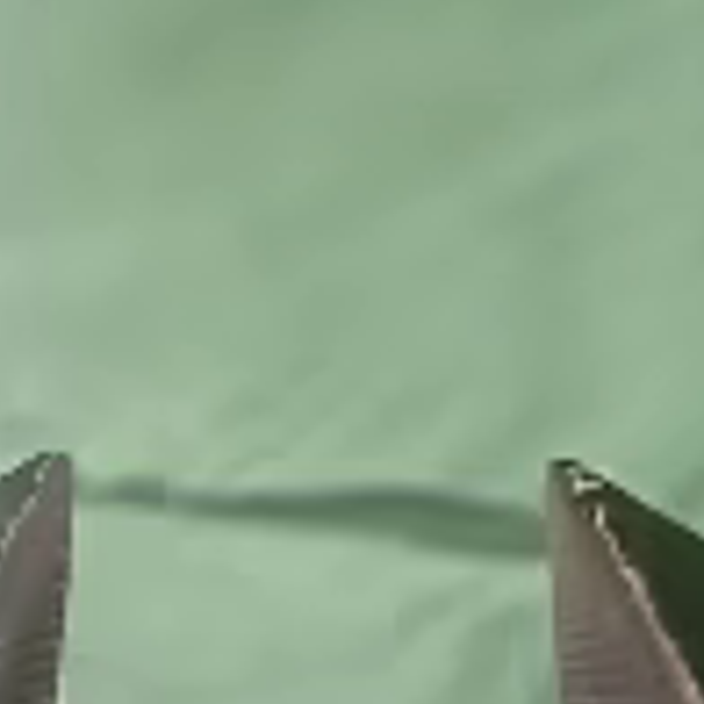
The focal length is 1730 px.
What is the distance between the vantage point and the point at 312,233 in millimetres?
290

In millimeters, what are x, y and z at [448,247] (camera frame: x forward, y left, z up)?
(300, -17, 18)

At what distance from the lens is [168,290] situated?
288 mm

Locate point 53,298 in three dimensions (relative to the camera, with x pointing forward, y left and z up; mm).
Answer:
(282, 49, 9)

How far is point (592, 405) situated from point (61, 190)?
0.12 m

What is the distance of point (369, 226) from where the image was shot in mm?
292

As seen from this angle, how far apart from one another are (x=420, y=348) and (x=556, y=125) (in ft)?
0.16

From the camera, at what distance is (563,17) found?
278 millimetres

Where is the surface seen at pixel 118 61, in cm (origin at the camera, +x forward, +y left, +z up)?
(25.9, 3.5, 4.4)

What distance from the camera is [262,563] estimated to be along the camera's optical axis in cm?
33.4

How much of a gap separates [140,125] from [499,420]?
0.323 ft

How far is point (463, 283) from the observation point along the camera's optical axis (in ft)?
1.00

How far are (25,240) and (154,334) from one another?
0.03 m

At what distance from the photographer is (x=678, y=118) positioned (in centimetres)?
29.8

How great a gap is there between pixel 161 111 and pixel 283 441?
0.245 feet

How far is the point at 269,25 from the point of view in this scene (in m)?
0.26

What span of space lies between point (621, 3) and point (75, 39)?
0.09 m

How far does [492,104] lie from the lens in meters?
0.28
